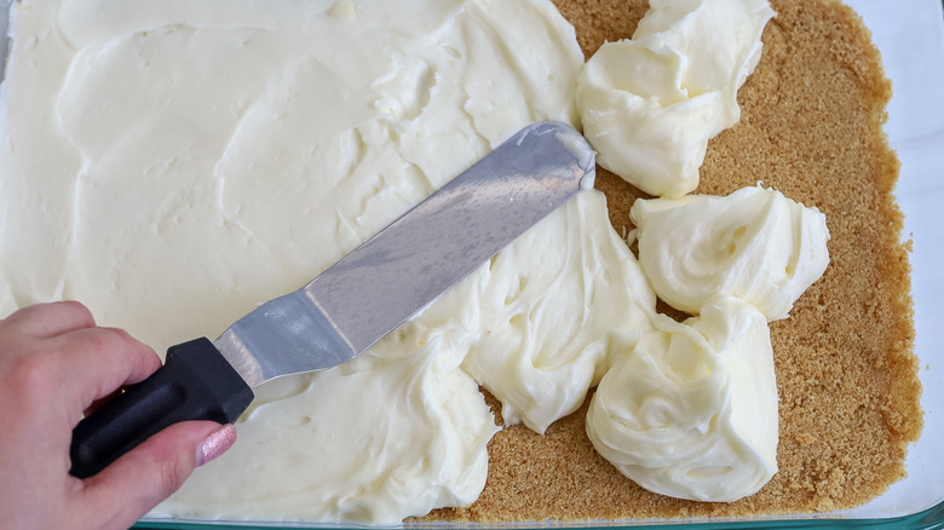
What distance is the dollop of cream cheese at 691,404 from the camera at, in millimeters?
372 mm.
How far is the offset spatula at 350,297 from where the picture was taken, in millimeters?
378 mm.
What distance is the black spatula handle at 161,405 from the camera at, in millimeters?
325 mm.
Depth of the spot at pixel 902,350 from the viewer, in millimeters?
419 mm.
Along the viewing direction, how far away is the spot at pixel 836,180, in millimeters?
433 mm.
The spot at pixel 599,177 — depth, in millimeters?
424 mm.
